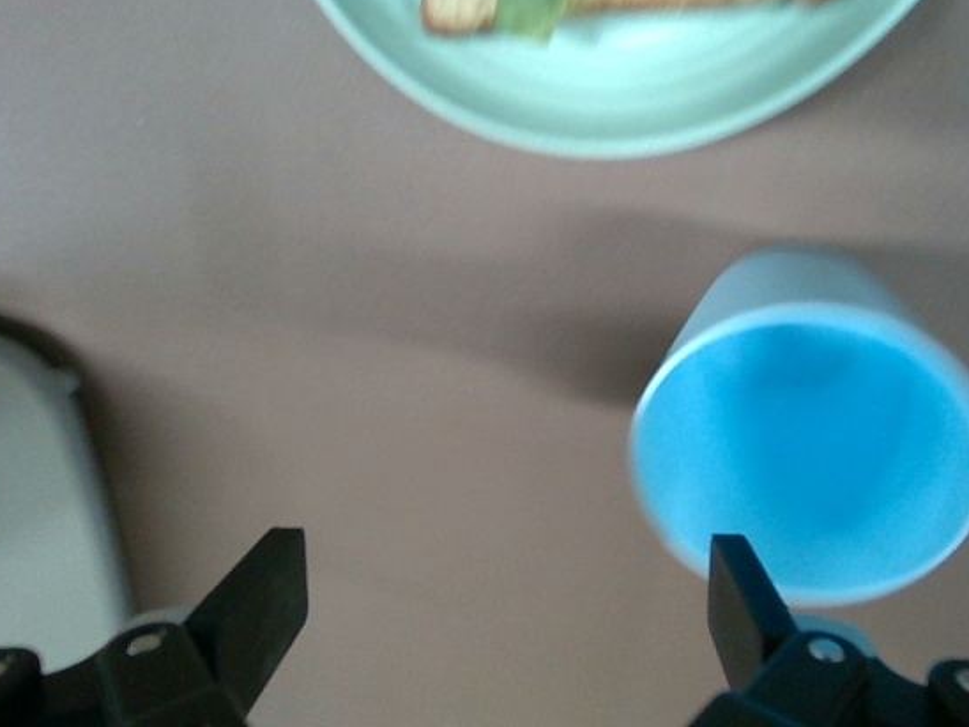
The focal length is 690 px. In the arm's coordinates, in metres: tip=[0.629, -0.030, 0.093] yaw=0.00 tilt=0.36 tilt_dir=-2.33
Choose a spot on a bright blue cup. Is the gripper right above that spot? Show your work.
Bright blue cup: pixel (812, 444)
Going straight down, the gripper lands at: (590, 388)
Offset right in the picture ≈ 0.076 m
Offset up in the picture ≈ 0.000 m
Picture right, in the arm's axes = (cos(yaw), sin(yaw)) = (cos(0.00), sin(0.00)) = (1.000, 0.000)
Picture up, in the arm's axes = (-sin(yaw), cos(yaw)) = (0.000, 1.000)
Move = offset right × picture right + offset up × picture up = 0.076 × (1.000, 0.000) + 0.000 × (0.000, 1.000) = (0.076, 0.000) m
Goal = tip + move = (0.629, -0.030) + (0.076, 0.000) = (0.705, -0.030) m
Distance to move = √(0.076² + 0.000²) = 0.076 m
Lined up (within 0.02 m)? 0.076 ≥ 0.02, so no
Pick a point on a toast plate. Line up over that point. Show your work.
Toast plate: pixel (653, 82)
Going straight down, the gripper lands at: (590, 388)
Offset right in the picture ≈ 0.022 m
Offset up in the picture ≈ 0.109 m
Picture right, in the arm's axes = (cos(yaw), sin(yaw)) = (cos(0.00), sin(0.00)) = (1.000, 0.000)
Picture up, in the arm's axes = (-sin(yaw), cos(yaw)) = (0.000, 1.000)
Move = offset right × picture right + offset up × picture up = 0.022 × (1.000, 0.000) + 0.109 × (0.000, 1.000) = (0.022, 0.109) m
Goal = tip + move = (0.629, -0.030) + (0.022, 0.109) = (0.651, 0.079) m
Distance to move = √(0.022² + 0.109²) = 0.111 m
Lined up already (within 0.02 m)? 0.111 ≥ 0.02, so no
